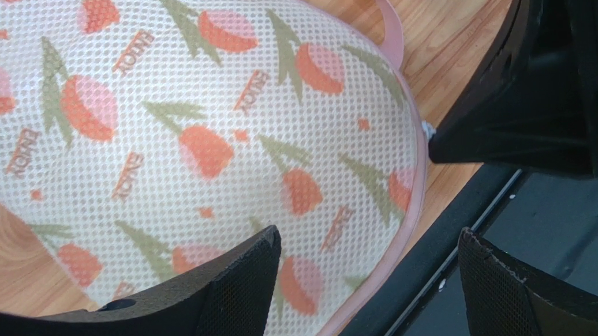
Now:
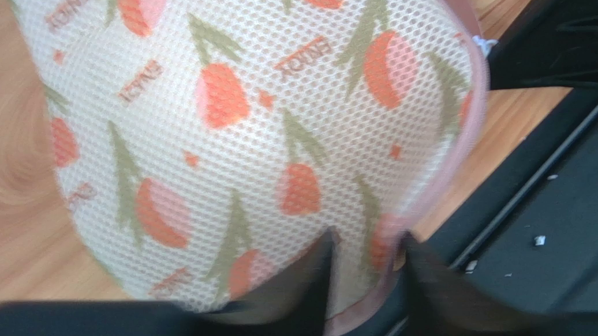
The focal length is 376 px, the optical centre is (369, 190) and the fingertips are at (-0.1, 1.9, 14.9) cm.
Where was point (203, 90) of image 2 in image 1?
[188, 153]
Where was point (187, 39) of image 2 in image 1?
[152, 121]
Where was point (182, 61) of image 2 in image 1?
[157, 140]
